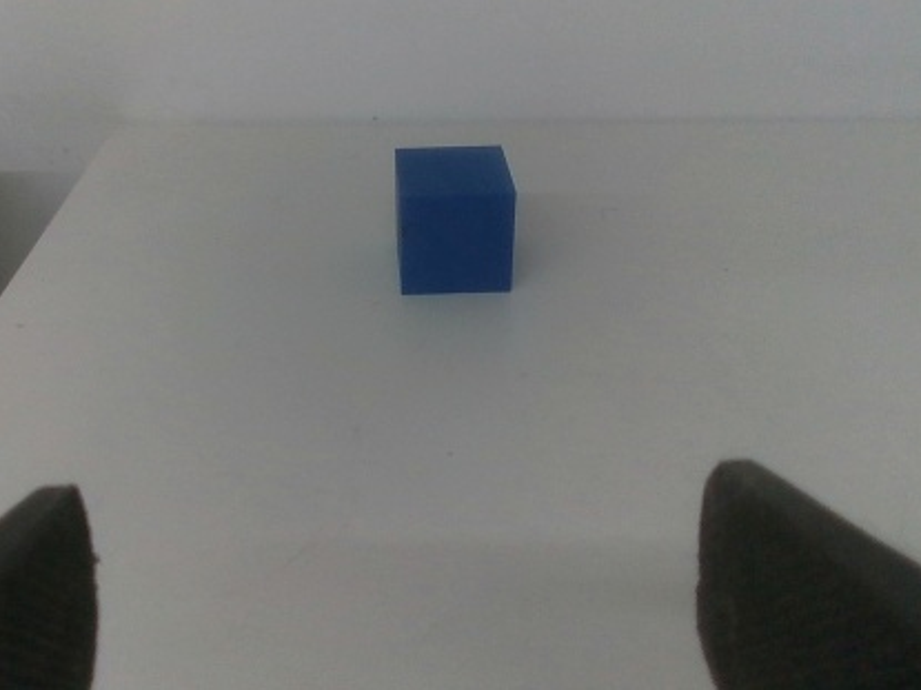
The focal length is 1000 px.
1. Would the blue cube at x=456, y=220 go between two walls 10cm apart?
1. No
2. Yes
2
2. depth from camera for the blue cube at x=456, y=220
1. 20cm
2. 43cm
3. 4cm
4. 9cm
2
